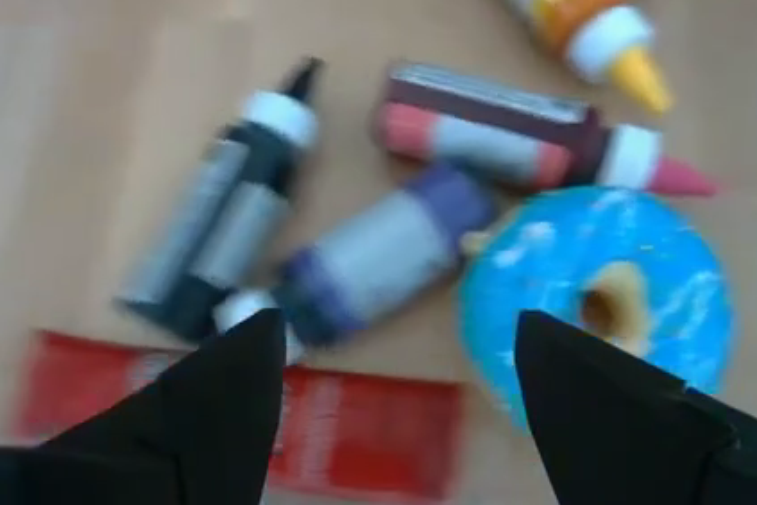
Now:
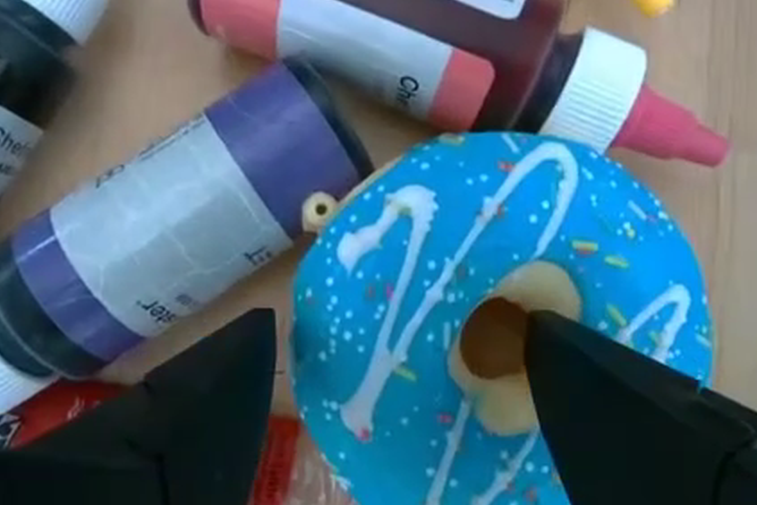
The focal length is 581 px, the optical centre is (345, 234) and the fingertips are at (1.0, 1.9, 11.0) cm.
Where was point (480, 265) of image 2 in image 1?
[583, 263]
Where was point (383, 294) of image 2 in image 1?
[525, 285]
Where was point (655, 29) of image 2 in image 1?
[662, 120]
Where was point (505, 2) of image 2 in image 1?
[570, 114]
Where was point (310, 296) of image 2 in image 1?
[479, 291]
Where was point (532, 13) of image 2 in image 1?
[589, 119]
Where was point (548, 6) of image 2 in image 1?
[594, 113]
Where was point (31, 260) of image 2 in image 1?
[306, 272]
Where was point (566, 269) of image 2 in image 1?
[636, 262]
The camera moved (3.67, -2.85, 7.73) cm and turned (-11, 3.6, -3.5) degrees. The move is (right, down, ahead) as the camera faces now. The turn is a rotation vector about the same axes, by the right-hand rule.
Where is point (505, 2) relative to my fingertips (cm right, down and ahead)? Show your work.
In image 1: (570, 114)
Lens distortion: small
With the camera's turn undone = (570, 114) rotated by (11, -3.6, 3.5) degrees = (551, 10)
Disparity in x = 551 − 505 = 46 px
Pixels from centre = 551 − 345 = 206 px
Depth = (focal length × move right − pixels from centre × move ahead) / disparity = (581 × 3.67 − 206 × 7.73) / 46 = (2132.27 − 1592.38) / 46 = 539.89 / 46 = 11.7 cm
Right of the camera = (x − centre x) × depth / focal length = (505 − 345) × 11.7 / 581 = 3.2 cm
Down from the camera = (y − centre y) × depth / focal length = (2 − 234) × 11.7 / 581 = -4.7 cm
From the fingertips = (right, down, depth) − fingertips = (3.2, -4.7, 11.7) − (1.0, 1.9, 11.0) = (2.2, -6.6, 0.7) cm
Would closing now pinch that exact spot? no
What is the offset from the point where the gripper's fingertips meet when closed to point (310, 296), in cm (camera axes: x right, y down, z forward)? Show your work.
In image 1: (479, 291)
Lens distortion: small
With the camera's turn undone = (479, 291) rotated by (11, -3.6, 3.5) degrees = (441, 186)
Disparity in x = 441 − 310 = 131 px
Pixels from centre = 441 − 345 = 96 px
Depth = (focal length × move right − pixels from centre × move ahead) / disparity = (581 × 3.67 − 96 × 7.73) / 131 = (2132.27 − 742.08) / 131 = 1390.19 / 131 = 10.6 cm
Right of the camera = (x − centre x) × depth / focal length = (310 − 345) × 10.6 / 581 = -0.6 cm
Down from the camera = (y − centre y) × depth / focal length = (296 − 234) × 10.6 / 581 = 1.1 cm
From the fingertips = (right, down, depth) − fingertips = (-0.6, 1.1, 10.6) − (1.0, 1.9, 11.0) = (-1.6, -0.8, -0.4) cm
Would closing now pinch that exact spot? yes
